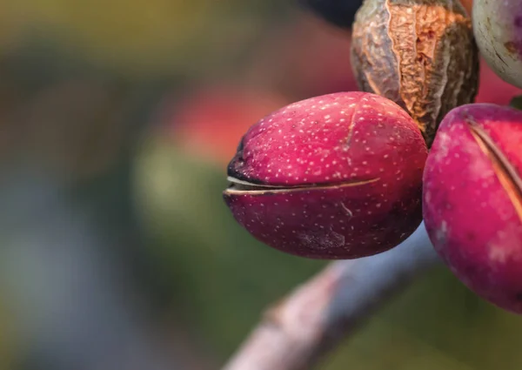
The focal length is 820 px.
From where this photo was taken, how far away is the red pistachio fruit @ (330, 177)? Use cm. 7.5 cm.
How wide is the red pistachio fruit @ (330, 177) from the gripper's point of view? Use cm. 1.5 cm.
